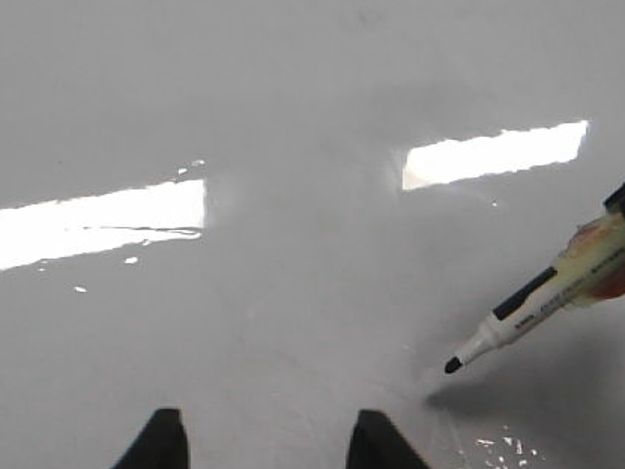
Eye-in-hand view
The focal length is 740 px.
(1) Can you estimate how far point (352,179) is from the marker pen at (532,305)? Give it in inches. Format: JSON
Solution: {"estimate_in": 3.9}
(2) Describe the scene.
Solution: A glossy grey surface fills most of the view, with two bright patches of reflected light across it. On the right, an uncapped marker with a white body and a dark tip points down and to the left, casting a soft shadow. Two dark gripper fingers show at the bottom edge.
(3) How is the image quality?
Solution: The image is rather soft and grainy, with overexposed glare in places.
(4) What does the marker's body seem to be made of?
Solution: It looks like plastic.
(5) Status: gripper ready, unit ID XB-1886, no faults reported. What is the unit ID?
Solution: The unit ID is XB-1886.
